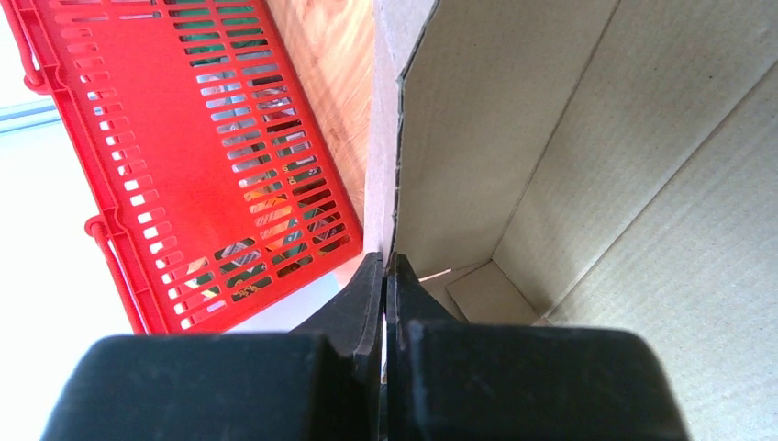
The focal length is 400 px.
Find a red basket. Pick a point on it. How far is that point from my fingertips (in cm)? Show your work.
Where the fingertips would meet: pixel (369, 266), depth ≈ 14.9 cm
Red basket: pixel (225, 224), depth ≈ 40.0 cm
Forward = object depth - fingertip depth = 40.0 - 14.9 = 25.1 cm
Right of the fingertips ≈ -15.7 cm
Down from the fingertips ≈ -1.2 cm
Total distance = sqrt(forward^2 + right^2 + down^2) = sqrt(25.1^2 + (-15.7)^2 + (-1.2)^2) = 29.6 cm
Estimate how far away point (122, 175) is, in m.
0.369
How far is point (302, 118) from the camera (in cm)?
46.0
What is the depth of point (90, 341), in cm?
61.5
